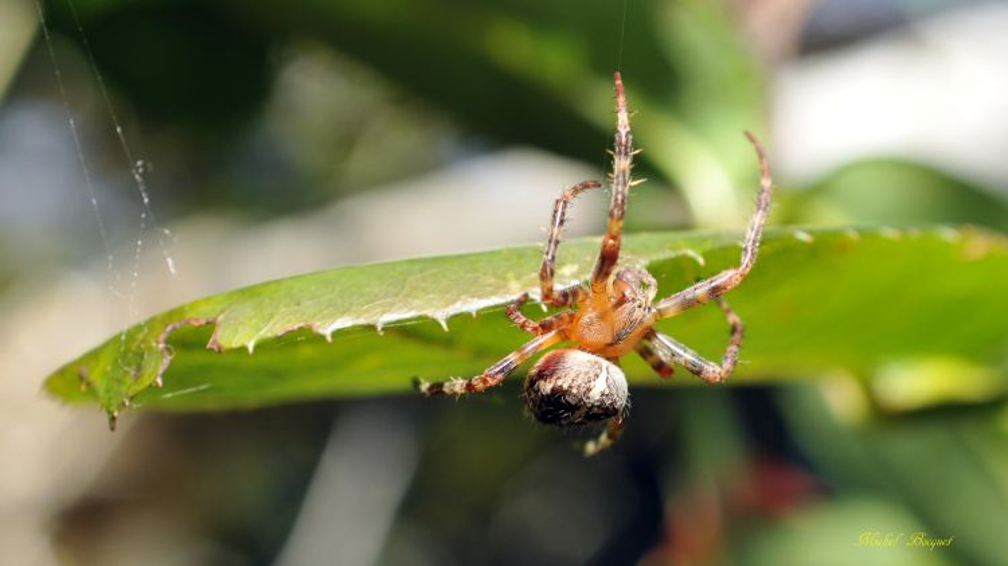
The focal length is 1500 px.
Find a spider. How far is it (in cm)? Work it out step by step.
Pixel: (610, 315)
Endpoints: (532, 414), (750, 135)
Apparent size = √((750 − 532)² + (414 − 135)²) = 354 px
Actual size ≈ 1.9 cm
Distance from the camera = focal length × actual size ÷ apparent size = 1500 × 1.9 ÷ 354 = 8.1 cm
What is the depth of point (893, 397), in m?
0.091
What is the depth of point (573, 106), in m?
0.097
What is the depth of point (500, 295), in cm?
6.3
